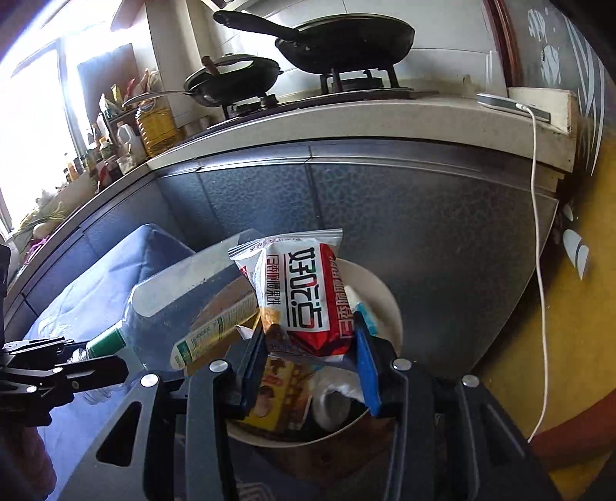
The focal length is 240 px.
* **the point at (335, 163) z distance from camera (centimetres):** 32.2
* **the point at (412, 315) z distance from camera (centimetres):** 42.5
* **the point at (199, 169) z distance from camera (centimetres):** 54.7
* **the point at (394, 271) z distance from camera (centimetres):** 38.8
